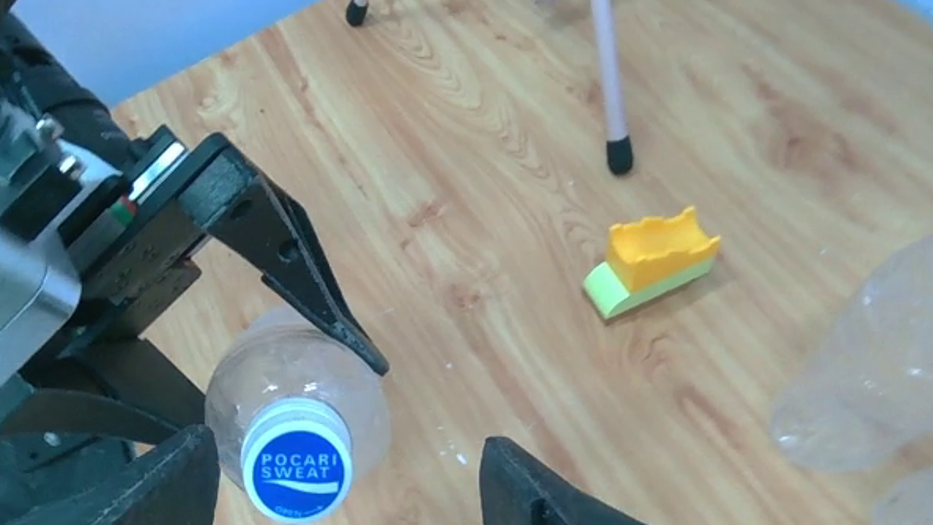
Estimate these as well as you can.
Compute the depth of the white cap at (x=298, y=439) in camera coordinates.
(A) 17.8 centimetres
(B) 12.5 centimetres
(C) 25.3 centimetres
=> A
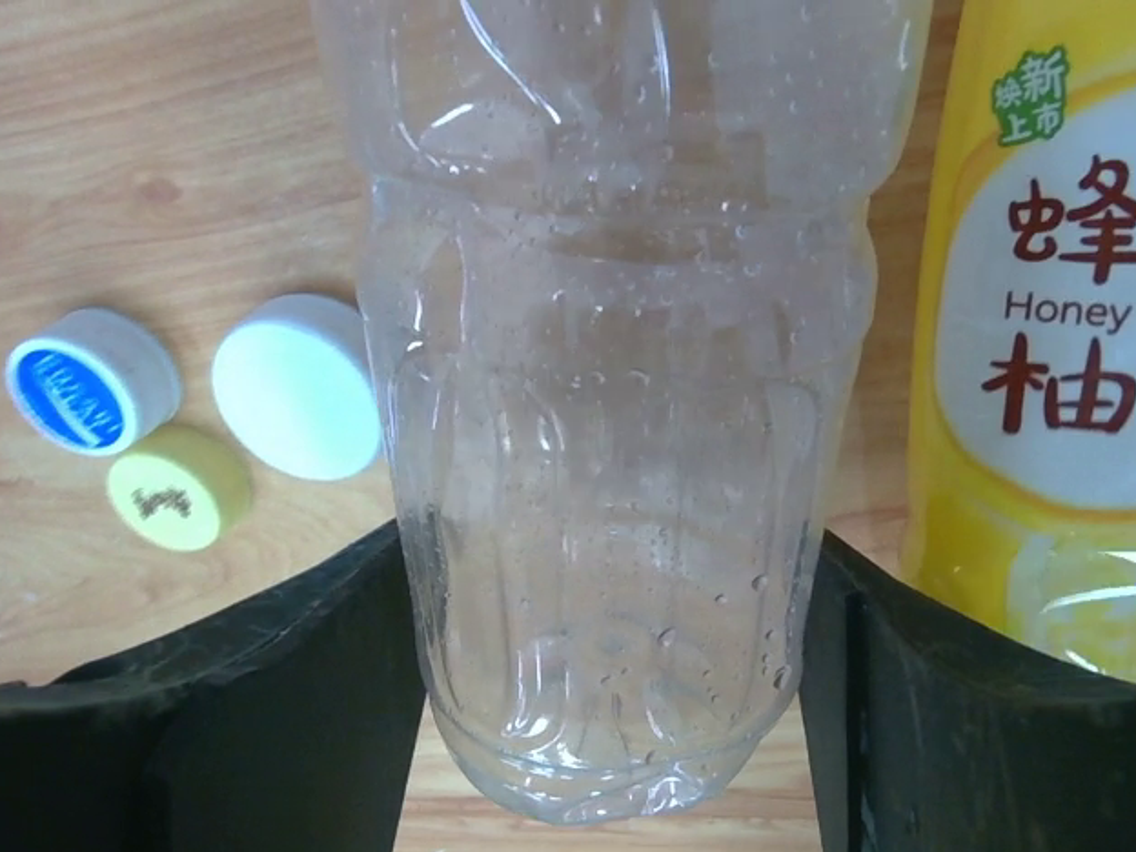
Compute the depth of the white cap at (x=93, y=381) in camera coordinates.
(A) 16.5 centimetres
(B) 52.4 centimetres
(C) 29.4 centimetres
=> A
